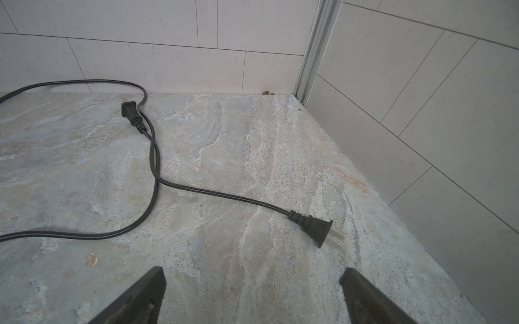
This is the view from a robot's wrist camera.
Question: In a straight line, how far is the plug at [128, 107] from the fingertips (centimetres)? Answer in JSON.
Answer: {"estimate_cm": 29.2}

